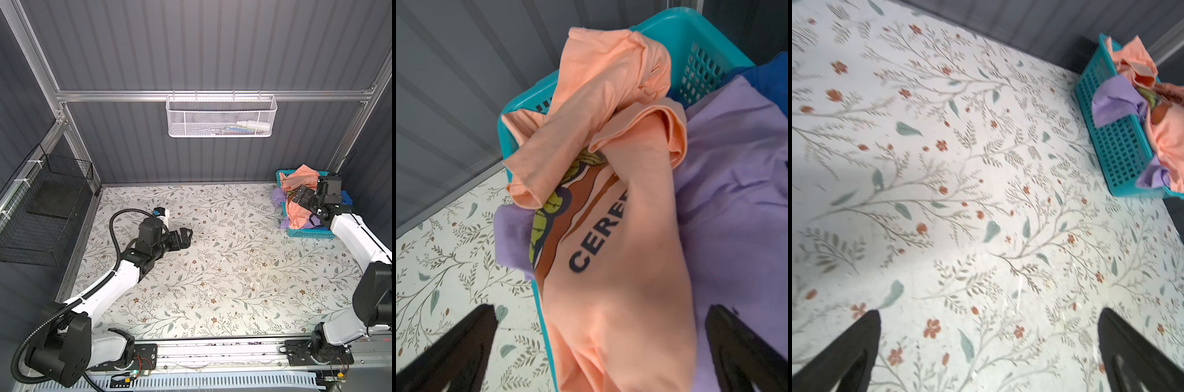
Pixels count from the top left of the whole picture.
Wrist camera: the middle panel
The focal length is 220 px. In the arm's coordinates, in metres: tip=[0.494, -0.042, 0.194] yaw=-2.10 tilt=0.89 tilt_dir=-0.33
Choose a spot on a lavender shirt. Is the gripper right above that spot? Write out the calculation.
Lavender shirt: pixel (757, 220)
Spot straight below the gripper: (613, 310)
Offset right in the image ≈ 0.078 m
Offset up in the image ≈ 0.040 m
Image right, in the arm's axes = (cos(yaw), sin(yaw)) = (cos(-2.10), sin(-2.10)) = (-0.505, -0.863)
Image up, in the arm's axes = (-sin(yaw), cos(yaw)) = (0.863, -0.505)
Move = offset right * image right + offset up * image up = 0.078 * (-0.505, -0.863) + 0.040 * (0.863, -0.505) = (-0.005, -0.088) m
Target = tip + move = (0.494, -0.042) + (-0.005, -0.088) = (0.489, -0.130) m
Distance to move = sqrt((-0.005)^2 + (-0.088)^2) = 0.088 m
Lined up (within 0.02 m)? 0.088 >= 0.02, so no
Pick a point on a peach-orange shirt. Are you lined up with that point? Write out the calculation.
Peach-orange shirt: pixel (632, 237)
Spot straight below the gripper: (613, 310)
Offset right in the image ≈ 0.014 m
Offset up in the image ≈ 0.035 m
Image right, in the arm's axes = (cos(yaw), sin(yaw)) = (cos(-2.10), sin(-2.10)) = (-0.505, -0.863)
Image up, in the arm's axes = (-sin(yaw), cos(yaw)) = (0.863, -0.505)
Move = offset right * image right + offset up * image up = 0.014 * (-0.505, -0.863) + 0.035 * (0.863, -0.505) = (0.023, -0.030) m
Target = tip + move = (0.494, -0.042) + (0.023, -0.030) = (0.517, -0.072) m
Distance to move = sqrt(0.023^2 + (-0.030)^2) = 0.038 m
Lined up (within 0.02 m)? 0.038 >= 0.02, so no
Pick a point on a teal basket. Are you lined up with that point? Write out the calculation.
Teal basket: pixel (672, 23)
Spot straight below the gripper: (613, 310)
Offset right in the image ≈ 0.070 m
Offset up in the image ≈ 0.280 m
Image right, in the arm's axes = (cos(yaw), sin(yaw)) = (cos(-2.10), sin(-2.10)) = (-0.505, -0.863)
Image up, in the arm's axes = (-sin(yaw), cos(yaw)) = (0.863, -0.505)
Move = offset right * image right + offset up * image up = 0.070 * (-0.505, -0.863) + 0.280 * (0.863, -0.505) = (0.206, -0.202) m
Target = tip + move = (0.494, -0.042) + (0.206, -0.202) = (0.700, -0.244) m
Distance to move = sqrt(0.206^2 + (-0.202)^2) = 0.289 m
Lined up (within 0.02 m)? 0.289 >= 0.02, so no
